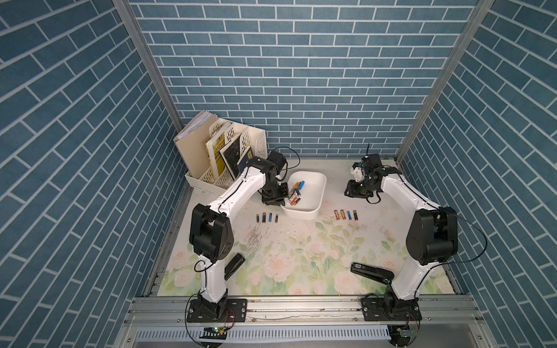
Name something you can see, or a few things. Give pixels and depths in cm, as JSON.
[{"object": "white vented cable duct", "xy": [142, 334], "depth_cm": 71.1}, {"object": "beige paper folder", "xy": [191, 141], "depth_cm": 91.2}, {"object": "black cover book", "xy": [230, 153], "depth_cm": 99.5}, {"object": "white perforated file organizer", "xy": [216, 175], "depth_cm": 105.6}, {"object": "black stapler", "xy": [385, 276], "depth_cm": 79.4}, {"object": "yellow cover book", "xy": [213, 146], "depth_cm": 91.6}]
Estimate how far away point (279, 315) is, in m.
0.748
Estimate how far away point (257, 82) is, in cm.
92.5
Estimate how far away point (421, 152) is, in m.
1.066
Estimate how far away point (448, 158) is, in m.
0.895
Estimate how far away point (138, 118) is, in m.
0.801
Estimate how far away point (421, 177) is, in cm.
108.0
